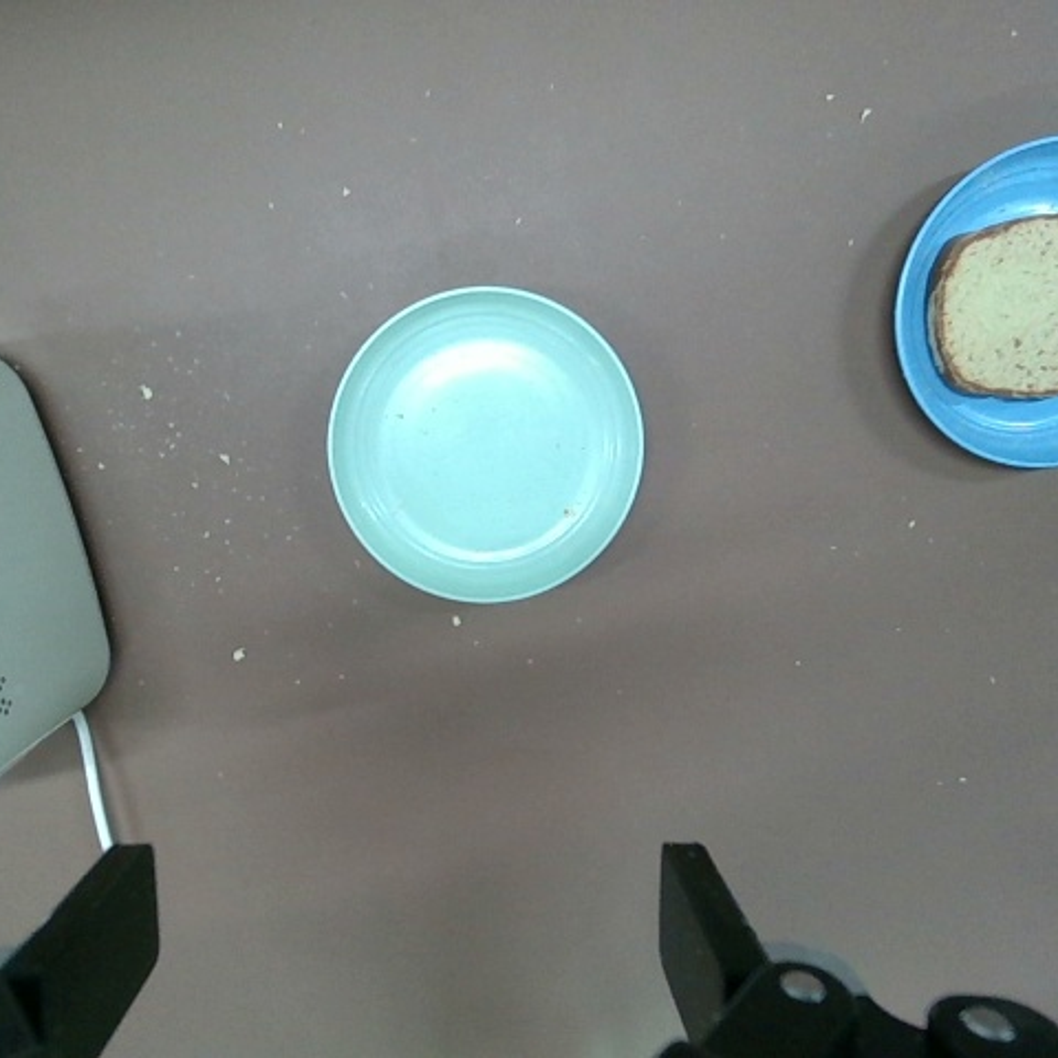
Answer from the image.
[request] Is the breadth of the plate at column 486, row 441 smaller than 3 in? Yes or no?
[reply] no
